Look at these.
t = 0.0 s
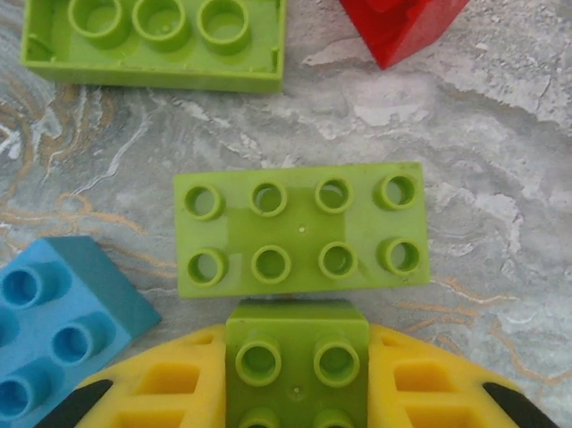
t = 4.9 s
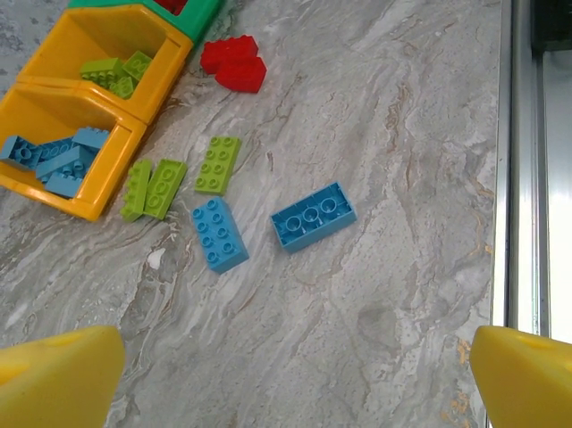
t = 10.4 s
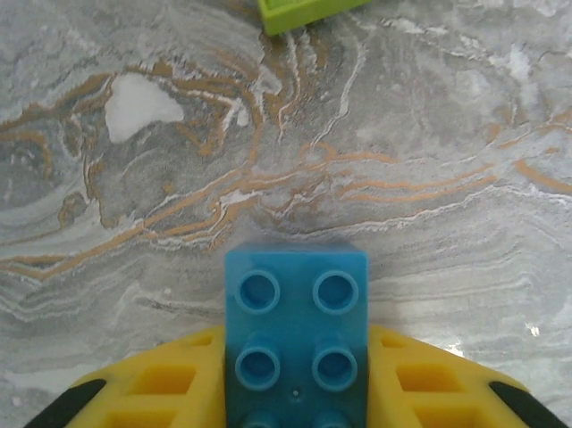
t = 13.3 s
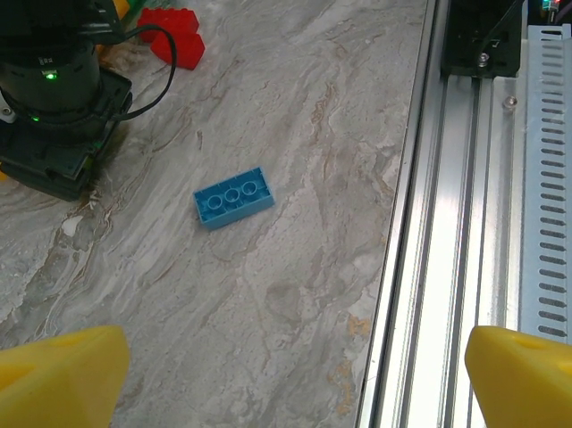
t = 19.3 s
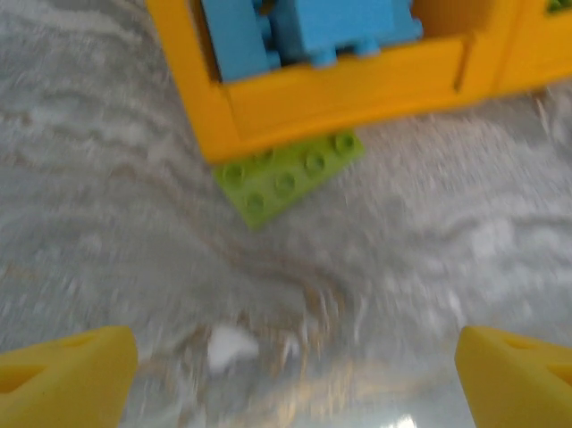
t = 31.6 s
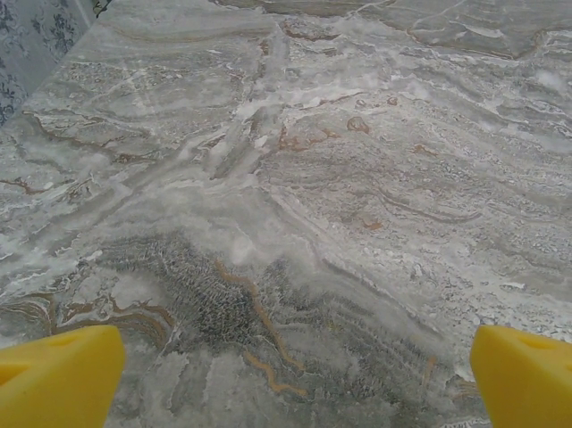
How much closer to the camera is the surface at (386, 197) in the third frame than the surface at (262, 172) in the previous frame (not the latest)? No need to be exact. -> 58 mm
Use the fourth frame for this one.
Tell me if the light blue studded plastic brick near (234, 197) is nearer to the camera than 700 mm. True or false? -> true
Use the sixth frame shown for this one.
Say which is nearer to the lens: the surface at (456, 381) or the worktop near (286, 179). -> the surface at (456, 381)
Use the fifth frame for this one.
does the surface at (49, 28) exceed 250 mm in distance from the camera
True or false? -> false
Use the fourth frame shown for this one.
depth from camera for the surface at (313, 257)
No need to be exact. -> 296 mm
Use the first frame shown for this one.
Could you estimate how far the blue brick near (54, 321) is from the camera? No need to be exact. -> 76 mm
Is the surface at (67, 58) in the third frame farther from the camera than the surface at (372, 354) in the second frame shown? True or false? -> false
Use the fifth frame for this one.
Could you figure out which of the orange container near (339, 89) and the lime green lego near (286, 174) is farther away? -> the lime green lego
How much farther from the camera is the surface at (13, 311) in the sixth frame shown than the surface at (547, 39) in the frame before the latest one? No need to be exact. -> 24 mm
